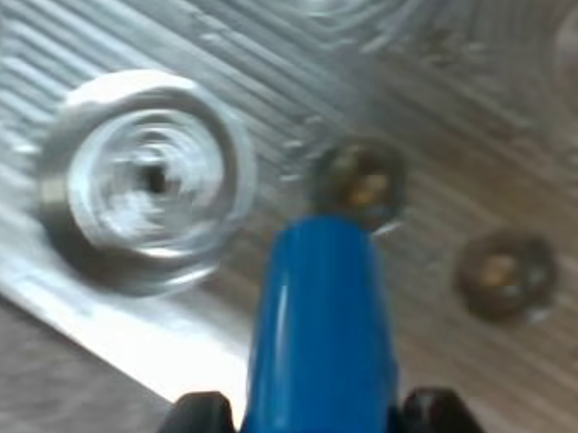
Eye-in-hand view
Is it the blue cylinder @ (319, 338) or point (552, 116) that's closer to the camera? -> blue cylinder @ (319, 338)
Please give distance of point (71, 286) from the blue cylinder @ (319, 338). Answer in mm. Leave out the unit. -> 80
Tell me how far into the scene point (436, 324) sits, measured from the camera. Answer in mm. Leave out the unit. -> 185
